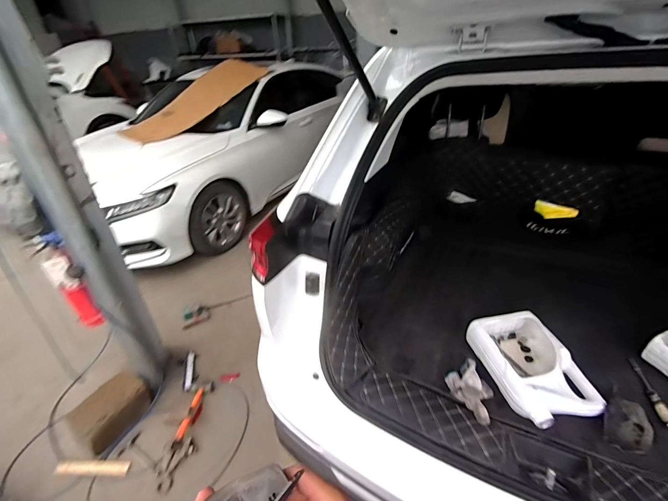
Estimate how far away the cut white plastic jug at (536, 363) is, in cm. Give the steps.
Opposite edges: (476, 319), (553, 424)
Real size ≈ 35.5 cm
Size in the image = sqrt((553 - 476)^2 + (424 - 319)^2) = 130 px
Focal length ≈ 330 px
Distance from the camera = focal length * real size / size in the image = 330 * 35.5 / 130 = 90.1 cm
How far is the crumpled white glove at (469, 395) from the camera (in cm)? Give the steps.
Opposite edges: (455, 370), (488, 425)
Real size ≈ 16.3 cm
Size in the image = sqrt((488 - 455)^2 + (425 - 370)^2) = 64 px
Distance from the camera = focal length * real size / size in the image = 330 * 16.3 / 64 = 84.0 cm
